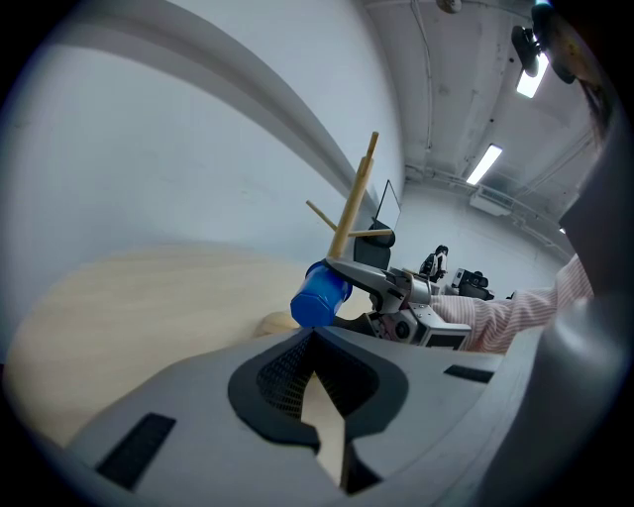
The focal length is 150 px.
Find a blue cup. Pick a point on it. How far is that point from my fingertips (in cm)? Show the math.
Where the fingertips would meet: pixel (323, 318), depth ≈ 11.0 cm
Blue cup: pixel (322, 293), depth ≈ 15.0 cm
Ahead = object depth - fingertip depth = 15.0 - 11.0 = 4.0 cm
Right of the fingertips ≈ 0.1 cm
Down from the fingertips ≈ -0.9 cm
Distance = √(ahead² + right² + down²) = √(4.0² + 0.1² + (-0.9)²) = 4.1 cm
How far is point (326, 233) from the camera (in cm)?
140.4
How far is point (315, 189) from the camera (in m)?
1.047
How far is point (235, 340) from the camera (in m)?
0.206
